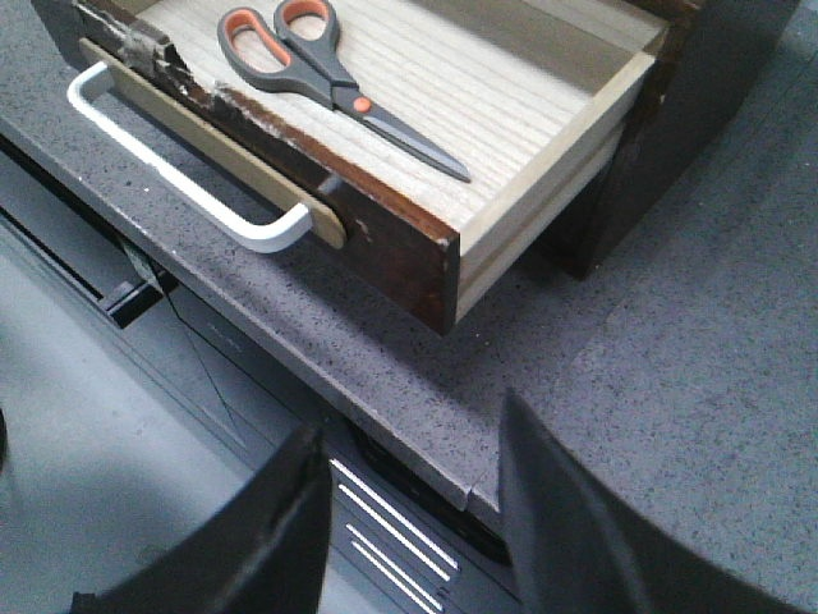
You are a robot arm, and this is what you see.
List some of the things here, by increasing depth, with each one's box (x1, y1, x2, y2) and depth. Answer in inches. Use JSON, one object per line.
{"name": "dark wooden drawer box", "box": [75, 0, 703, 333], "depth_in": 14.7}
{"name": "gray and orange scissors", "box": [217, 0, 470, 182], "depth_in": 14.9}

